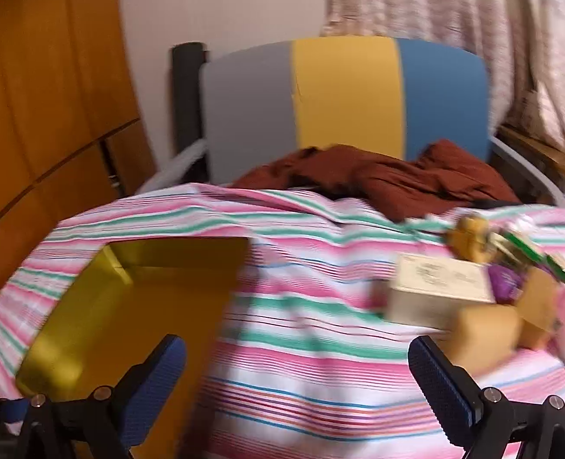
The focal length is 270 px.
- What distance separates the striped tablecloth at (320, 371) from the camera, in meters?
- 0.204 meters
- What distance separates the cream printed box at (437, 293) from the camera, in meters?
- 0.197 meters
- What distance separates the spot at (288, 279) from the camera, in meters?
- 0.294 meters
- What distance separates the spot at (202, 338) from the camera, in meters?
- 0.256 meters
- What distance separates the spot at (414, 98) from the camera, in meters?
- 0.786 meters
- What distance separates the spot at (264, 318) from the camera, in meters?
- 0.262 meters
